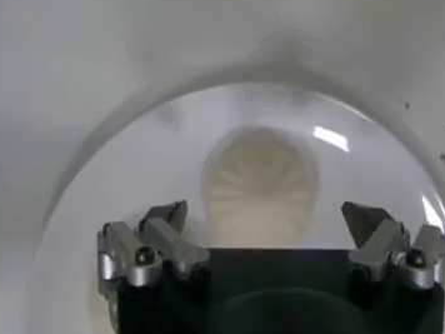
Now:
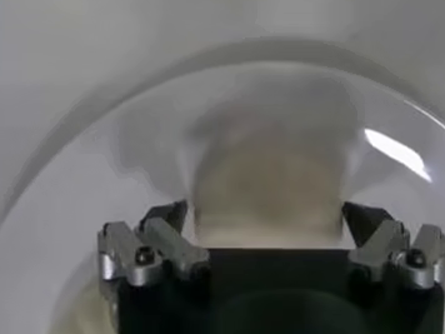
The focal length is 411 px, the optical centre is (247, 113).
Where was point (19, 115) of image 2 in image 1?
[66, 118]
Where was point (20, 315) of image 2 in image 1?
[65, 270]
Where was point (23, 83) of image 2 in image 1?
[70, 93]
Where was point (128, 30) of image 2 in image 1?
[151, 56]
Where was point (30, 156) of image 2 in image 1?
[74, 150]
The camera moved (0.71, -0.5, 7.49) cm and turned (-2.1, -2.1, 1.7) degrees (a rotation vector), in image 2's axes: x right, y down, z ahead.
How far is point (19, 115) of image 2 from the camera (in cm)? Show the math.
In image 1: (66, 118)
Lens distortion: small
Without the rotation = (66, 118) rotated by (2.1, 2.1, -1.7) degrees = (84, 108)
Disparity in x = 84 − 19 = 65 px
Pixels from centre = 84 − 247 = -163 px
Depth = (focal length × move right − pixels from centre × move ahead) ÷ disparity = (411 × 0.71 − (-163) × 7.49) ÷ 65 = (291.81 − (-1220.87)) ÷ 65 = 1512.68 ÷ 65 = 23.3 cm
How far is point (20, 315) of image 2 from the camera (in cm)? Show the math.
In image 1: (65, 270)
Lens distortion: small
Without the rotation = (65, 270) rotated by (2.1, 2.1, -1.7) degrees = (89, 256)
Disparity in x = 89 − 20 = 69 px
Pixels from centre = 89 − 247 = -158 px
Depth = (focal length × move right − pixels from centre × move ahead) ÷ disparity = (411 × 0.71 − (-158) × 7.49) ÷ 69 = (291.81 − (-1183.42)) ÷ 69 = 1475.23 ÷ 69 = 21.4 cm
